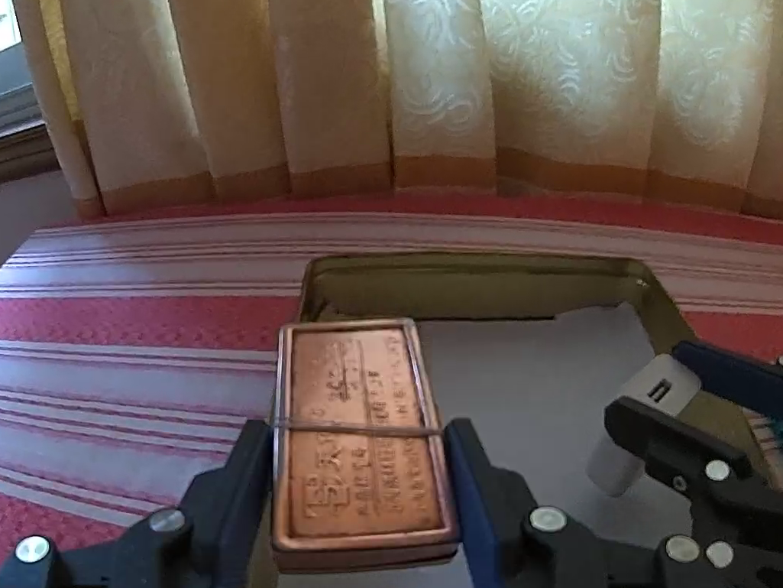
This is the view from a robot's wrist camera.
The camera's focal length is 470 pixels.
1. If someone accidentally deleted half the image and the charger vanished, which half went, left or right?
right
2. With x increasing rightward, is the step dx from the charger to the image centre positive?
no
